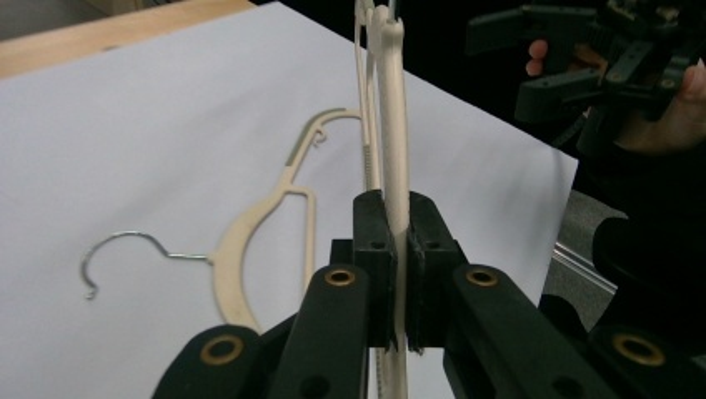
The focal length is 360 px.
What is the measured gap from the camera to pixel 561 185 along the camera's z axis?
411mm

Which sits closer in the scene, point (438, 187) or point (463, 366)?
point (463, 366)

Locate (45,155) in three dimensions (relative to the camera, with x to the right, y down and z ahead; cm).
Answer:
(-24.5, -3.5, 28.5)

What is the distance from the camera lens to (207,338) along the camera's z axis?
0.06 metres

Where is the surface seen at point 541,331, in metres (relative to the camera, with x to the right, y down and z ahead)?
(0.030, 0.021, 0.057)

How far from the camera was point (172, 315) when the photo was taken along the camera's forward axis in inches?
9.02

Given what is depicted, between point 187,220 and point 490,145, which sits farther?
point 490,145

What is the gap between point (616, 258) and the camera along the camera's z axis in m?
0.34

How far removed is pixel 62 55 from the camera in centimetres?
39.6

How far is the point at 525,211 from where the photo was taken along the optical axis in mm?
368

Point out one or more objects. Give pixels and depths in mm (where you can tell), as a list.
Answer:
- table (275,256): 272 mm
- hanger (397,241)

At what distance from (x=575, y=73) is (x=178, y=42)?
1.382ft

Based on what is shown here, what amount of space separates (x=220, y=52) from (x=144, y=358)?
1.166ft

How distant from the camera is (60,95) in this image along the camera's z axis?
0.33 meters

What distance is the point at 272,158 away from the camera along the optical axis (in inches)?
13.34

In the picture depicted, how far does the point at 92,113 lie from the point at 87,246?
0.15 meters

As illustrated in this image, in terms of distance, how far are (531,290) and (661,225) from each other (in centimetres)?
12.4
